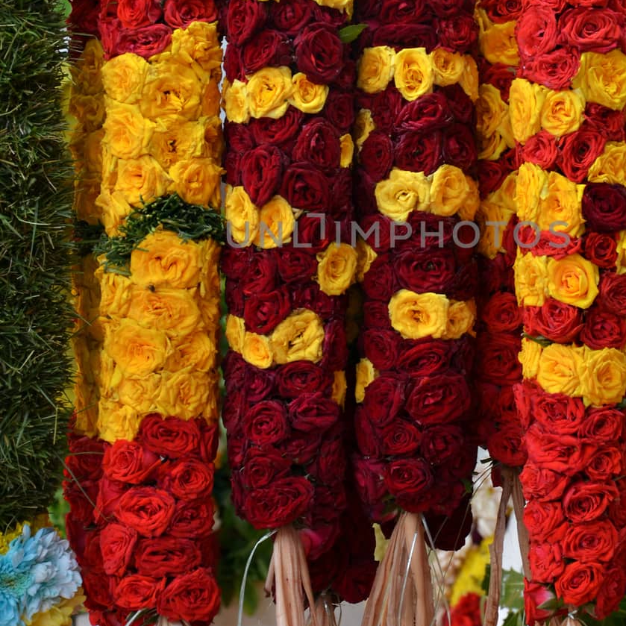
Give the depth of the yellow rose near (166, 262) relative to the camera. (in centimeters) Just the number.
106.6

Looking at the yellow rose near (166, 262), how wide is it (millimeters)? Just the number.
46

